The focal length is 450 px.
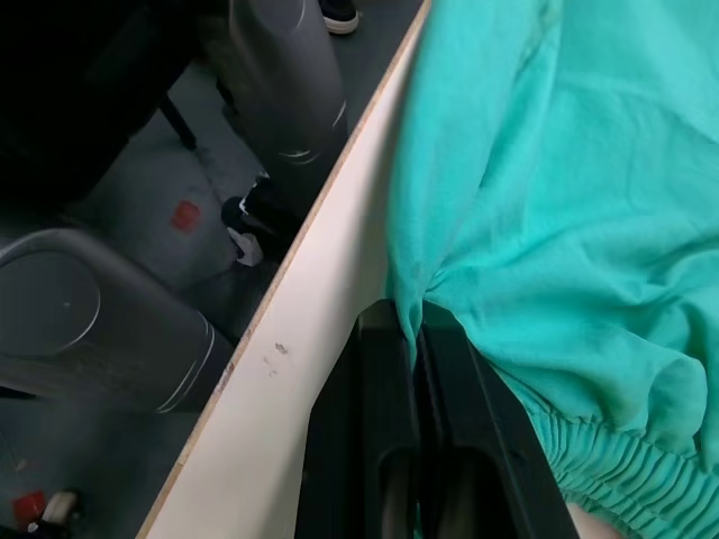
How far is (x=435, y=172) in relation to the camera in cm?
9.5

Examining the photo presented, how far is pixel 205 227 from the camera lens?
2.783 ft

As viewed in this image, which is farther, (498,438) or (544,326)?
(544,326)

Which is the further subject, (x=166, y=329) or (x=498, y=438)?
(x=166, y=329)

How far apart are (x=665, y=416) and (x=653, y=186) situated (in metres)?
0.061

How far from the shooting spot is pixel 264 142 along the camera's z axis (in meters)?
0.438

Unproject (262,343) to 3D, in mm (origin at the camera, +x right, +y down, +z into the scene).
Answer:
(-21, 17, 104)

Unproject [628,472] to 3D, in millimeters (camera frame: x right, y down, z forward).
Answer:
(61, 45, 97)

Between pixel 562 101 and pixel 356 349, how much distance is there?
96 mm

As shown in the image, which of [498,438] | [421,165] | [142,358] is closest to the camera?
[498,438]

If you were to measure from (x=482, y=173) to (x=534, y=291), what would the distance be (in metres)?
0.030

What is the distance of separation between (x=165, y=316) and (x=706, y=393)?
282 millimetres

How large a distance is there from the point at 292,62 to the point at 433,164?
0.300 metres

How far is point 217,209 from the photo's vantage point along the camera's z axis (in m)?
0.858

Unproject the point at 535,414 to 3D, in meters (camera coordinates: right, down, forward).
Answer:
(0.040, 0.032, 0.097)

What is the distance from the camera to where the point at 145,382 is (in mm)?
292

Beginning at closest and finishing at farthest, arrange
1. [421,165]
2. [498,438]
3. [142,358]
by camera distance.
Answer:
[498,438] < [421,165] < [142,358]

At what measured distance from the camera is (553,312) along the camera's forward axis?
0.348ft

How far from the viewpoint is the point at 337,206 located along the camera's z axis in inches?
4.33

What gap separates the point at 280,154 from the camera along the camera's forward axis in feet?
1.476

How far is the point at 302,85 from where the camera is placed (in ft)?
1.230

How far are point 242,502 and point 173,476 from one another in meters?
0.016

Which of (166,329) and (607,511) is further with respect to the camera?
(166,329)
